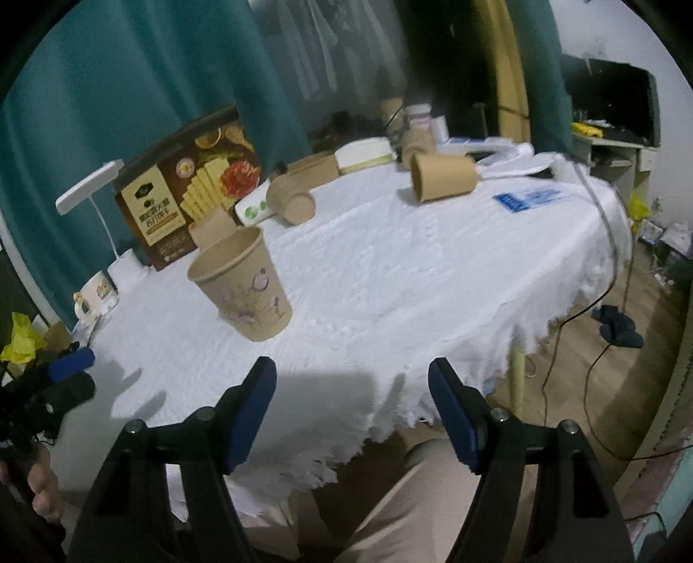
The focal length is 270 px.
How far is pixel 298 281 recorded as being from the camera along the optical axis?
28.8cm

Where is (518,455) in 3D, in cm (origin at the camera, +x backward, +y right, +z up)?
(-5.1, 4.6, -4.5)

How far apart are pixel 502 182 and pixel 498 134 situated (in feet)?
1.998

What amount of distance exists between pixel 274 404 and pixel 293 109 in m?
0.618

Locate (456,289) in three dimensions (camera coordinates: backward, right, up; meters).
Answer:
(-0.210, 0.088, 0.001)

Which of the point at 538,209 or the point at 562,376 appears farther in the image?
the point at 562,376

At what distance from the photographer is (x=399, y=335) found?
0.634 feet

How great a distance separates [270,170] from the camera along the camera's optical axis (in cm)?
59.9

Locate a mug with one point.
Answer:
(96, 296)

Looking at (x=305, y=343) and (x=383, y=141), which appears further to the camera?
(x=383, y=141)

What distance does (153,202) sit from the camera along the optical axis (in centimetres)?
42.7

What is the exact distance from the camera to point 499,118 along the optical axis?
26.03 inches

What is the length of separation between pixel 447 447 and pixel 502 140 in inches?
22.48

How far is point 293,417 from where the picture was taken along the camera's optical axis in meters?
0.164

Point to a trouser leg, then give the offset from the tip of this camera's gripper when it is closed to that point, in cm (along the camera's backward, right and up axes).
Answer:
(416,490), offset (-12.7, 8.1, -21.3)

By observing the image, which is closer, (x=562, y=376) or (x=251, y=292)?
(x=251, y=292)

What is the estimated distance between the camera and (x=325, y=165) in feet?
1.762

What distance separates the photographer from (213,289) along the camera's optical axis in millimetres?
186

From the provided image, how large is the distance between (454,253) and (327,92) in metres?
1.003
